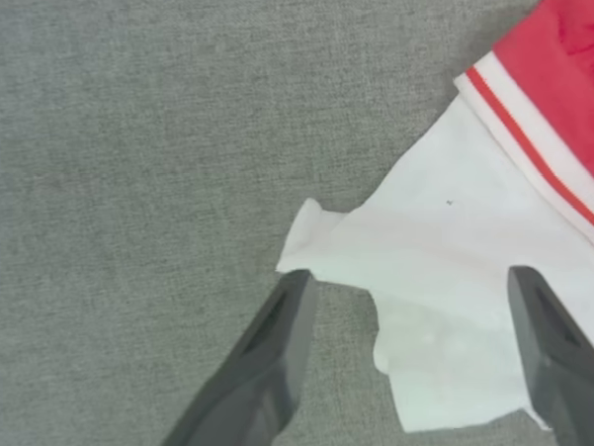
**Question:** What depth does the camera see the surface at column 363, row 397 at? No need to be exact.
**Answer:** The depth is 182 mm.

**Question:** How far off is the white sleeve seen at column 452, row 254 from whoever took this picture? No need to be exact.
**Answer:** Somewhere near 146 mm.

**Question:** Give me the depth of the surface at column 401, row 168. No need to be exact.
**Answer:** The surface at column 401, row 168 sits about 161 mm away.

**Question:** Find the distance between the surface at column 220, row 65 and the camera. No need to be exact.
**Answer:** I'd estimate 167 mm.

